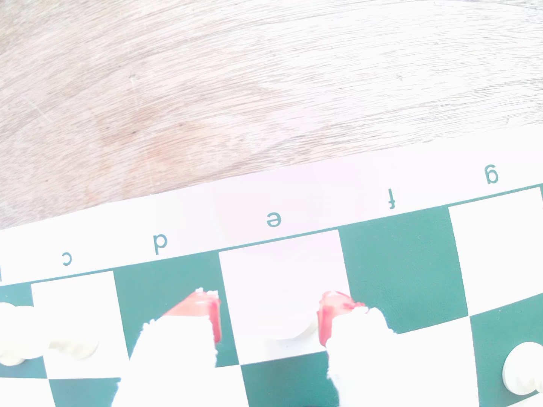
1. How far back from the lens is the surface at (23, 367)?
0.145 meters
2. Give me the range from the camera to the surface at (508, 206).
0.140 meters
3. what is distance of the surface at (25, 210) to the camera
0.157 meters
4. Estimate the camera's range to the surface at (137, 212).
0.151 meters
